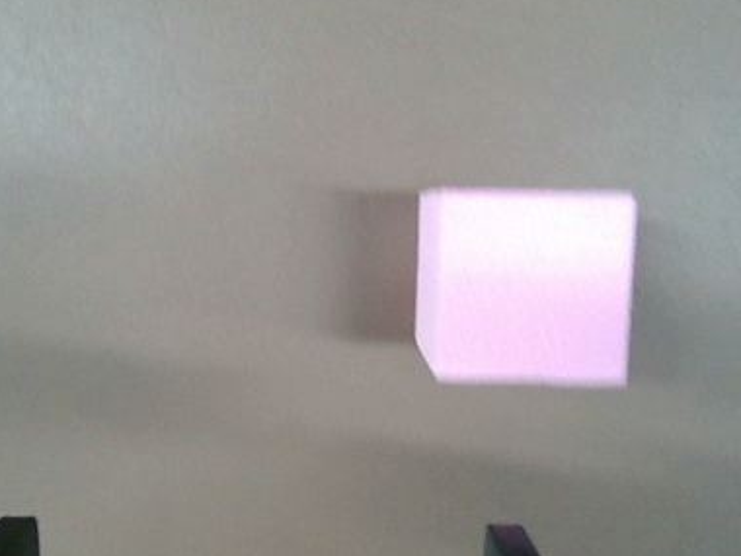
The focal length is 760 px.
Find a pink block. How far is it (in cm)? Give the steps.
Location: (523, 268)
Edge pixels: (523, 382), (528, 191)
Size in pixels = √((528 - 523)² + (382 - 191)²) = 191 px
Physical size ≈ 6.0 cm
Distance = focal length · physical size / size in pixels = 760 · 6.0 / 191 = 23.9 cm
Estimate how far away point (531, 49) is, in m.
0.29
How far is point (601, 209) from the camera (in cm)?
23.3
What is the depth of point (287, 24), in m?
0.29
